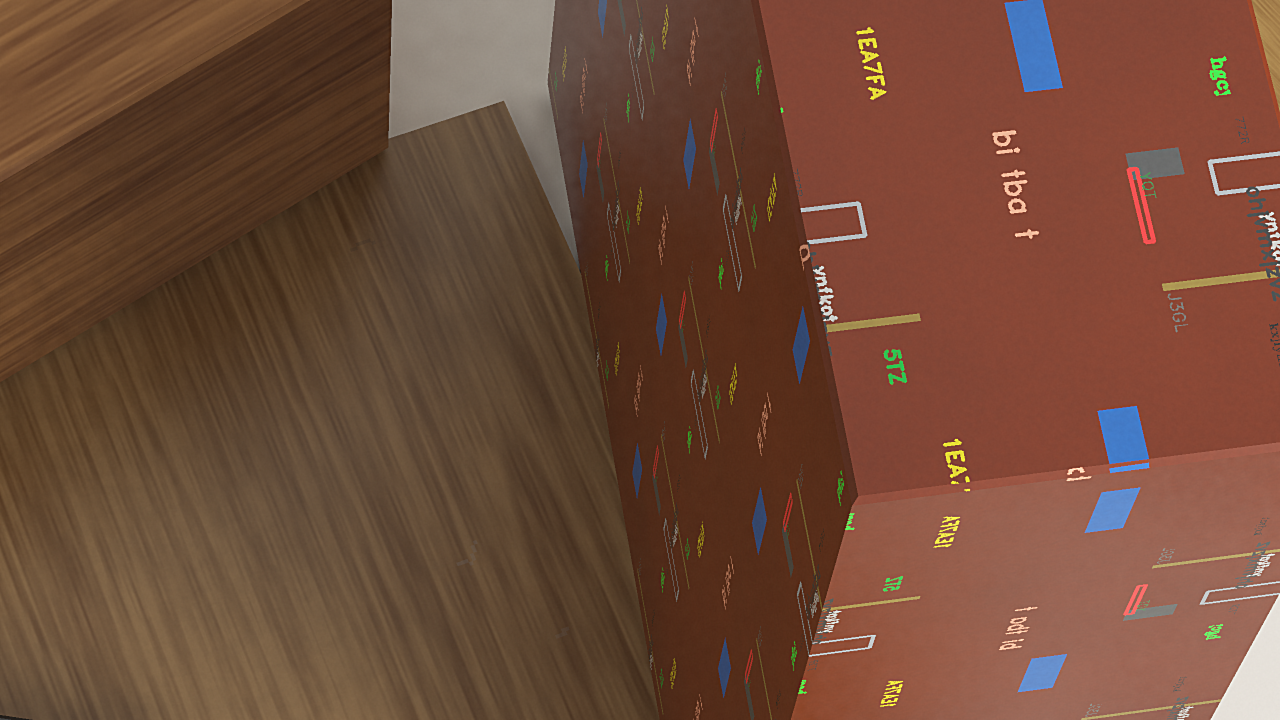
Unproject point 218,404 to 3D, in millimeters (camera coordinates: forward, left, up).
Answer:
(711, 71, -7)

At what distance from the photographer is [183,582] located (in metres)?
0.697

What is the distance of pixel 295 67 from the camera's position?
683 millimetres

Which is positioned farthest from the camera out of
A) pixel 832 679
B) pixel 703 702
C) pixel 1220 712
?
pixel 1220 712

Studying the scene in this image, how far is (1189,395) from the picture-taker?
49.7cm

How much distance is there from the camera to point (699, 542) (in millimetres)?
619

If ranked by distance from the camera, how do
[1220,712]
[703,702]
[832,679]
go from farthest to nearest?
[1220,712] > [703,702] > [832,679]

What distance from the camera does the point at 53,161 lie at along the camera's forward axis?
656mm

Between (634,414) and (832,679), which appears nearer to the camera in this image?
(832,679)

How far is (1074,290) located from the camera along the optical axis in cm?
50.1

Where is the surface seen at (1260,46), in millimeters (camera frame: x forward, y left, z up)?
(517, -76, 38)

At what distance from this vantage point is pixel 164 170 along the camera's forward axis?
2.242ft

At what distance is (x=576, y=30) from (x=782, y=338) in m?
0.177

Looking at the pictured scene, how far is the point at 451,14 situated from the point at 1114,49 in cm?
25.0

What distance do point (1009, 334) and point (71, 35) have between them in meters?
0.214

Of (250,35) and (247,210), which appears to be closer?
(250,35)

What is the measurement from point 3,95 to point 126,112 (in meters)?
0.019

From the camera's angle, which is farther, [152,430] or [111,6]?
[152,430]

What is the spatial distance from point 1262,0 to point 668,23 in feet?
3.867

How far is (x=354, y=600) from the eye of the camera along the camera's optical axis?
2.290 feet

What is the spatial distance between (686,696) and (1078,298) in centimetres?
17.1

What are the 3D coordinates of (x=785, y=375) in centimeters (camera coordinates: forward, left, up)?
(52.4, -1.8, -0.2)

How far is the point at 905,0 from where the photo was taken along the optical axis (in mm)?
516
